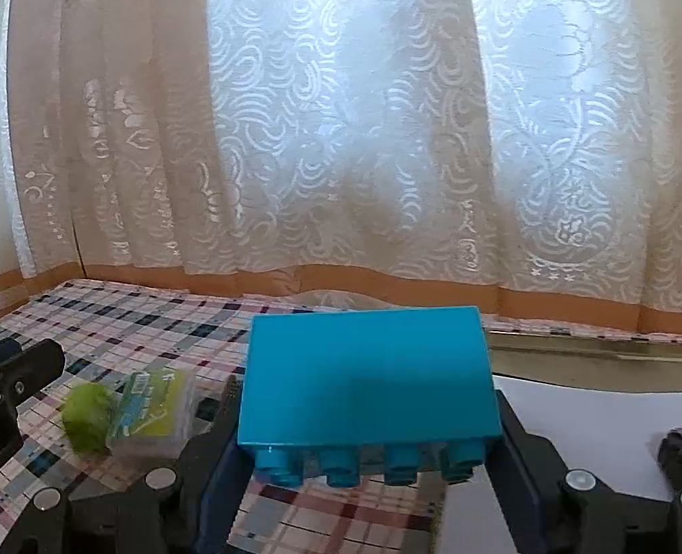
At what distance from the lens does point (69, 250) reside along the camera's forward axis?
22.06 inches

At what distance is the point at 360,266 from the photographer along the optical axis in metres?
0.433

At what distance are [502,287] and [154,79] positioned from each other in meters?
0.434

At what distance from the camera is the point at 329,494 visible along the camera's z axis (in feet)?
0.675

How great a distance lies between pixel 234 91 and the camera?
0.368 metres

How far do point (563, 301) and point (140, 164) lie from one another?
0.501 meters

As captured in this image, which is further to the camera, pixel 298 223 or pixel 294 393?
pixel 298 223

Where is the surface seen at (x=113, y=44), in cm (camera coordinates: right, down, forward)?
(-28.6, -28.7, 39.9)

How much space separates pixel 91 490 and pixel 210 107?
0.355 m

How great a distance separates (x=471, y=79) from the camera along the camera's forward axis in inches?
11.85

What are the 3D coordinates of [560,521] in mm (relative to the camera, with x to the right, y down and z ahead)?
(41, 47, 61)

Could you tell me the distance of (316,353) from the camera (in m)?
0.103

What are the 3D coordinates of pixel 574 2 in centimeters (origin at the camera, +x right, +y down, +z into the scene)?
(18.3, -22.6, 24.1)

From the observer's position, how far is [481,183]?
0.338 m

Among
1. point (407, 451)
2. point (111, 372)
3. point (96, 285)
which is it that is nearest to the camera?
point (407, 451)

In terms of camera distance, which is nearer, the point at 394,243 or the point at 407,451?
the point at 407,451

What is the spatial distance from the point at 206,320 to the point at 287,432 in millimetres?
359

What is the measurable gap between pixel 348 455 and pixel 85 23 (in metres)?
0.602

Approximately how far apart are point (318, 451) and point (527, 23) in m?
0.351

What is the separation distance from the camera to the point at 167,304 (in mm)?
465

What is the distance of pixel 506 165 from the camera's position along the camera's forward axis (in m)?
0.335

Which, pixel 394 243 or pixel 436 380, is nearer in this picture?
pixel 436 380

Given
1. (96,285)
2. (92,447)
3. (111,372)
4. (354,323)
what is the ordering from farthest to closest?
1. (96,285)
2. (111,372)
3. (92,447)
4. (354,323)
